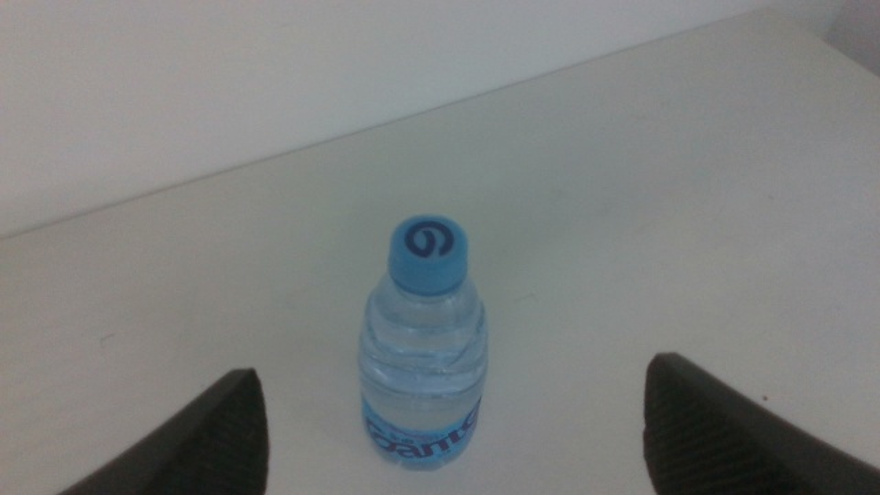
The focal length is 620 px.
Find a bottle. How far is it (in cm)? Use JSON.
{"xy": [422, 358], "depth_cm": 27.8}
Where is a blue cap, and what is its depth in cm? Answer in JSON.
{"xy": [429, 239], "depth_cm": 25.6}
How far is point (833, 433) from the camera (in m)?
0.380
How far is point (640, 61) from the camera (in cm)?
68.2
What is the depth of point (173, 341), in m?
0.427
